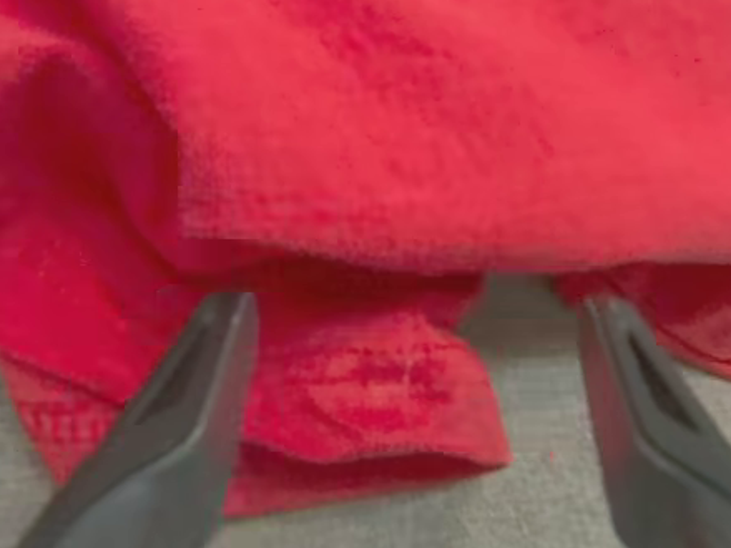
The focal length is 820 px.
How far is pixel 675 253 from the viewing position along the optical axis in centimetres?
12.4

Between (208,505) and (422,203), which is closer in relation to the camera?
(208,505)

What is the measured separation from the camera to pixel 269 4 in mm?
107

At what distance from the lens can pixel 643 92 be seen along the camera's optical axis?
0.413ft

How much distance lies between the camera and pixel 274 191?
9.9cm

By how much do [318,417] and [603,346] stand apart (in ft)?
0.135

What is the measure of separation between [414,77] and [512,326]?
63 mm

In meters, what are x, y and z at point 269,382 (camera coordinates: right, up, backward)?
(-0.013, -0.015, -0.112)

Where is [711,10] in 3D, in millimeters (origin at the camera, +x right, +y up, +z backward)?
(57, 43, -130)

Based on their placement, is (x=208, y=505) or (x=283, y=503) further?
(x=283, y=503)

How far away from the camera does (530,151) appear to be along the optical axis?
0.113m

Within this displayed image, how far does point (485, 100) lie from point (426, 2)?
0.016m

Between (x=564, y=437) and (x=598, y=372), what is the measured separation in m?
0.059

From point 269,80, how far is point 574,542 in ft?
0.304

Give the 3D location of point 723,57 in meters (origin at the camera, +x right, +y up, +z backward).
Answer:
(0.059, 0.036, -0.131)

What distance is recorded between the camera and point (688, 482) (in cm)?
7.5

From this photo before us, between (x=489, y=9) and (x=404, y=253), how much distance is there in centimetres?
4.2

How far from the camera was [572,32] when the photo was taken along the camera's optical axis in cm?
12.4

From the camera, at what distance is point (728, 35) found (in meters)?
0.131

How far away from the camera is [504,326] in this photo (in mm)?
155
